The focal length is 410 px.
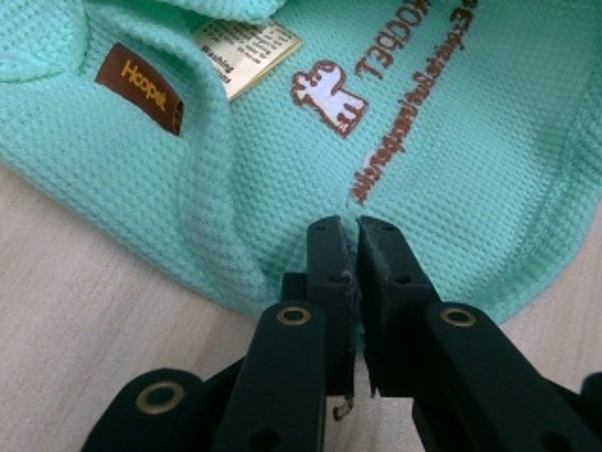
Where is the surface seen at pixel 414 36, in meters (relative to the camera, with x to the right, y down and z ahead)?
(0.037, -0.061, 0.130)

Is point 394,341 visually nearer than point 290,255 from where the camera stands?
Yes

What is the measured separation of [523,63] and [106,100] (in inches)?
4.86

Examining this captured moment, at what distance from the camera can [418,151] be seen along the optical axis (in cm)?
11.2

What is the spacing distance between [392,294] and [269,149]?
0.051 m

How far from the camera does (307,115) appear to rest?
0.111 metres

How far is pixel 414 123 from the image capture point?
0.382 ft

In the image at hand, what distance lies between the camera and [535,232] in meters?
0.108

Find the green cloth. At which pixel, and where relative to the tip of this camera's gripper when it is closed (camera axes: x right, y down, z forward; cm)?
(480, 142), offset (3.9, -3.2, 0.4)

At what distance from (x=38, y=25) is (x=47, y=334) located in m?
0.076

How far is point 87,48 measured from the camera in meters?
0.103

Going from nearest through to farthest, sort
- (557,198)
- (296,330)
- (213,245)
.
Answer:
(296,330) < (213,245) < (557,198)

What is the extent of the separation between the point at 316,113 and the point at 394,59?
35 millimetres

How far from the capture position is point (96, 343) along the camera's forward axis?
0.339 ft

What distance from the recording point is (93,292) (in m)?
0.107

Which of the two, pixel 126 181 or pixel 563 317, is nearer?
pixel 126 181

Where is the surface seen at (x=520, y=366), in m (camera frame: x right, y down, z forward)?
(0.030, 0.019, 0.055)

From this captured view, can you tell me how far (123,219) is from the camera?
93 mm
